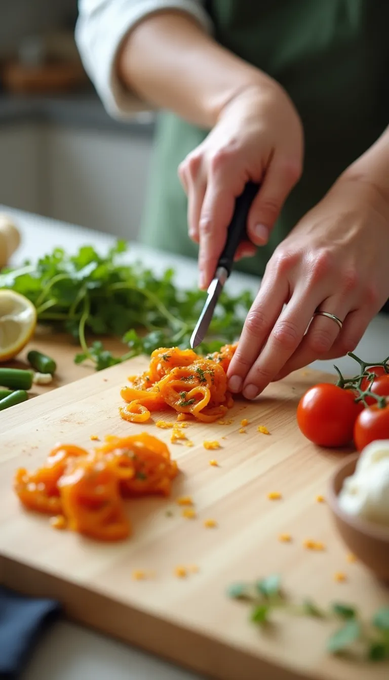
measured distance the paring knife seen at (226, 260) to the red tomato seen at (327, 415) = 20 centimetres.
3D dist the chopped orange tomato seen at (98, 484) to the surface at (362, 69) = 54 centimetres.
the chopped orange tomato seen at (98, 484) depth (from camera) = 73 centimetres.
the surface at (226, 576) to the surface at (302, 59) straight line = 59 centimetres.
the paring knife seen at (226, 260) camera depth = 96 centimetres.
nearer the camera, the surface at (226, 576) or the red tomato seen at (327, 415) = The surface at (226, 576).
the surface at (302, 59) distance from lens = 113 centimetres.
